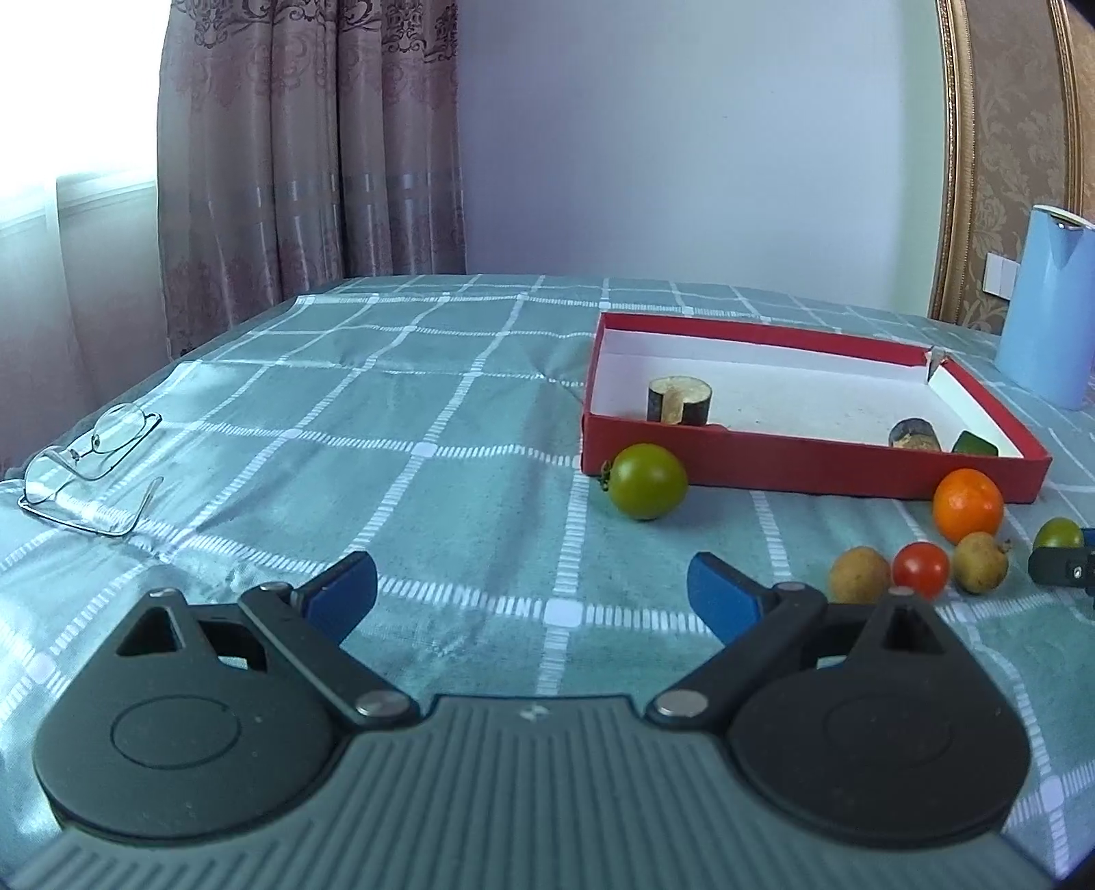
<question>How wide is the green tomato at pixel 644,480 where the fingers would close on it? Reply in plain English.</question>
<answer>Probably around 1.3 inches.</answer>
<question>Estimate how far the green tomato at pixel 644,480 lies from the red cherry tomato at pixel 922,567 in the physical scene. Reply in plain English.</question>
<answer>Looks like 5.1 inches.</answer>
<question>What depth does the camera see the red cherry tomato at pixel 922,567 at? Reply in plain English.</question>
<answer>About 6.4 inches.</answer>
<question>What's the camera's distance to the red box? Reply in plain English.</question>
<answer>12.8 inches from the camera.</answer>
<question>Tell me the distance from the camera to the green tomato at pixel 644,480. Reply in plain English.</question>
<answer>Approximately 8.4 inches.</answer>
